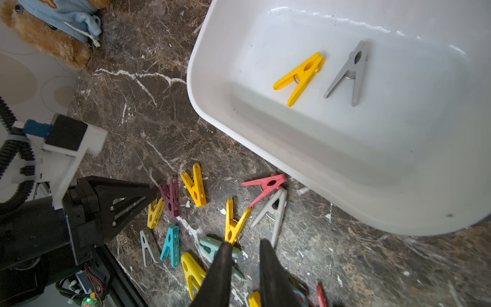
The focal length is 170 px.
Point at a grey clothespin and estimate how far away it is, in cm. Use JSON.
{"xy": [275, 213], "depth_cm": 19.0}
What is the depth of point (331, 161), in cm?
17.8
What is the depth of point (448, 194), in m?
0.110
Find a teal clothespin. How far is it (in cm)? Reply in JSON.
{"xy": [171, 245], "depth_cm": 25.7}
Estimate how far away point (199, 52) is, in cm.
18.0
